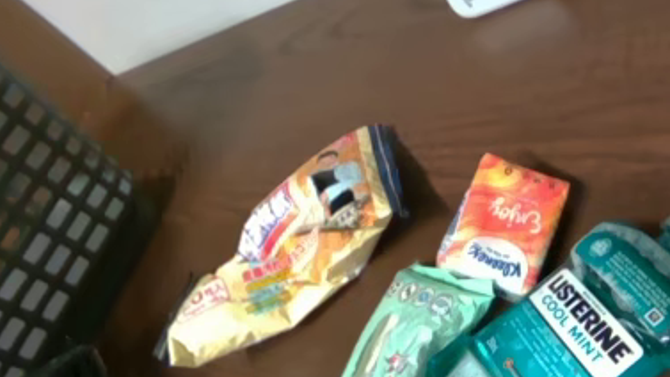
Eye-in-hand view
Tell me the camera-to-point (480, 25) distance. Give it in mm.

481 mm

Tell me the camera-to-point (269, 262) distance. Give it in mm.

415 mm

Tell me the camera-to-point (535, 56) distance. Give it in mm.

417 mm

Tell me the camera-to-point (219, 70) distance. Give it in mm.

780 mm

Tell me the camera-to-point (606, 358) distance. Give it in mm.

237 mm

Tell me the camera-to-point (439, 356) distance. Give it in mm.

292 mm

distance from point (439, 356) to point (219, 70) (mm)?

583 mm

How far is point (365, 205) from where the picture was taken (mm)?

362 mm

